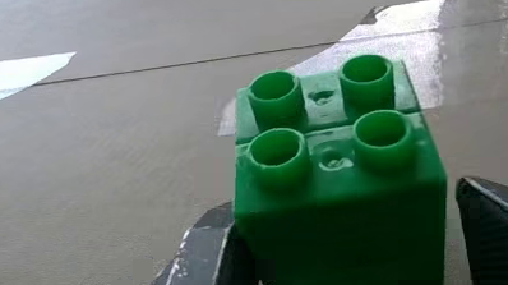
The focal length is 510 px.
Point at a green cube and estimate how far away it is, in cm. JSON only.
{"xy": [340, 207], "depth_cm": 7.5}
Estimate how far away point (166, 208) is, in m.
0.12
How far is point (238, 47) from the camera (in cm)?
17.2
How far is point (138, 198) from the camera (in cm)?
12.6
